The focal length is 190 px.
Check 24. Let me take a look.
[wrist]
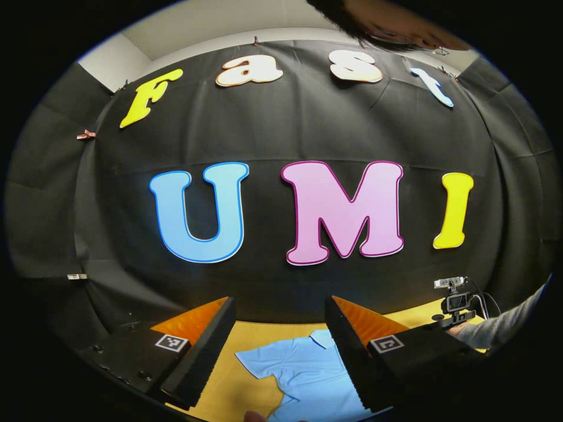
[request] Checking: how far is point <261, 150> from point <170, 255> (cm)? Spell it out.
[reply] forty-five centimetres
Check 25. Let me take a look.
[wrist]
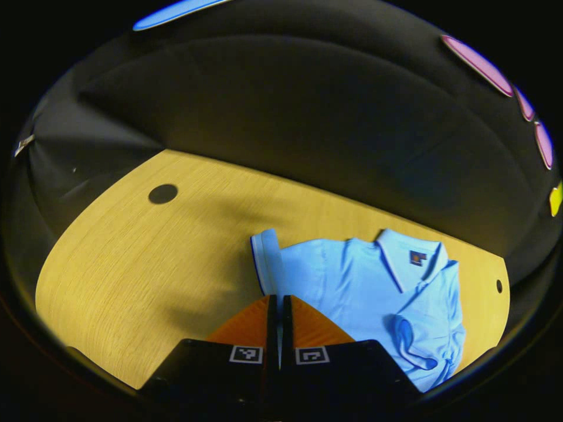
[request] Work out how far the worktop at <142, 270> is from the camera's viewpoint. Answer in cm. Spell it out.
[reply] eighteen centimetres
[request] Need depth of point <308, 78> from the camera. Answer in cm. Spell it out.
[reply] fifteen centimetres
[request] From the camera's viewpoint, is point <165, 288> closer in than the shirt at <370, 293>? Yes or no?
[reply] yes
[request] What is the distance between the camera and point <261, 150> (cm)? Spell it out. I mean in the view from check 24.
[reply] forty-seven centimetres
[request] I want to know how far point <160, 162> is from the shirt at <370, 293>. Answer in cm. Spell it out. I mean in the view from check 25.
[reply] forty-six centimetres
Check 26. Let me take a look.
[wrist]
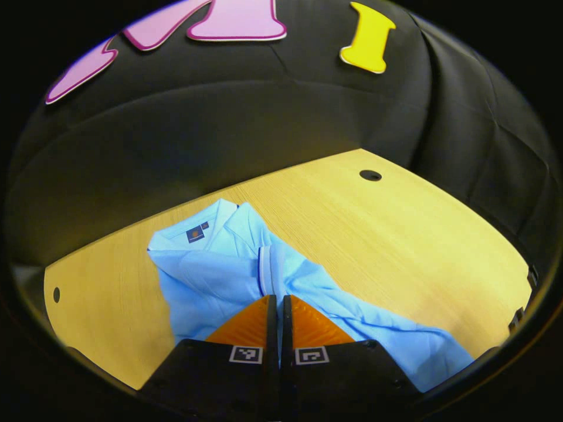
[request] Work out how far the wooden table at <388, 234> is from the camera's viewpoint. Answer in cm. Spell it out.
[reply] twenty-three centimetres
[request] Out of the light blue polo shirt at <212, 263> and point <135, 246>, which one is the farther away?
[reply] point <135, 246>
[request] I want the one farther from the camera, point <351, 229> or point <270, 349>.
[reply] point <351, 229>
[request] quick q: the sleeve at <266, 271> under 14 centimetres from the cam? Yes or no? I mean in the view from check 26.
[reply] no
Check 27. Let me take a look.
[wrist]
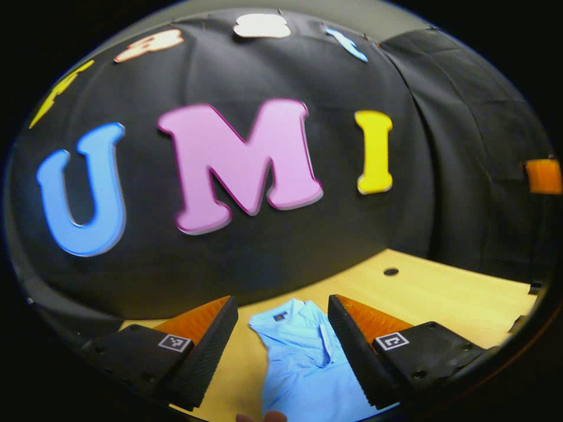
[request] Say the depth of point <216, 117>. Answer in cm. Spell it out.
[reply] thirty-three centimetres
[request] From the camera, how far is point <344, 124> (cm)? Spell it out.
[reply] forty-five centimetres
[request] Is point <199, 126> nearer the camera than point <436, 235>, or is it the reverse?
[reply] point <199, 126>
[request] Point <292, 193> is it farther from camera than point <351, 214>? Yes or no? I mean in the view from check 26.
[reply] yes
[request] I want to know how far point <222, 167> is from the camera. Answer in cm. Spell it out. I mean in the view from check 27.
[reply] thirty-five centimetres
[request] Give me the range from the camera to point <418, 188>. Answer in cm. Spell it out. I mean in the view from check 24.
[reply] forty-four centimetres
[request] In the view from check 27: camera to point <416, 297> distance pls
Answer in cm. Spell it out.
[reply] thirty-four centimetres
